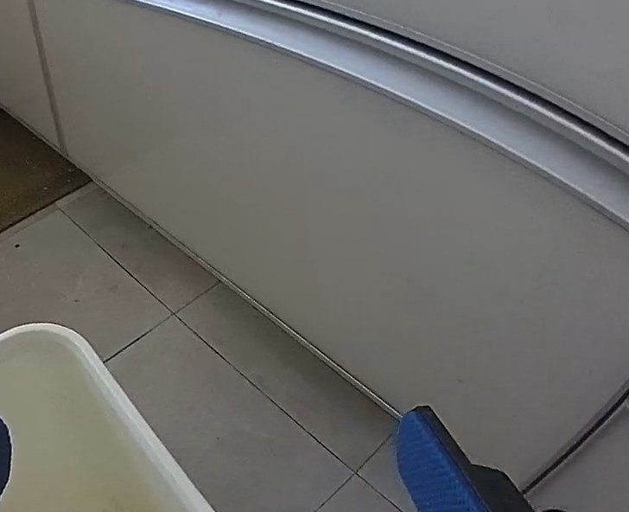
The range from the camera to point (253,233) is 19.6 in.
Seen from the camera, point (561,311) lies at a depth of 12.1 in.
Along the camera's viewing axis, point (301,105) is 14.5 in out.
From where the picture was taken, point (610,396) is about 11.9 in away.
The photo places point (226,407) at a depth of 22.2 in.
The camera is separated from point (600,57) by 8.6 in.
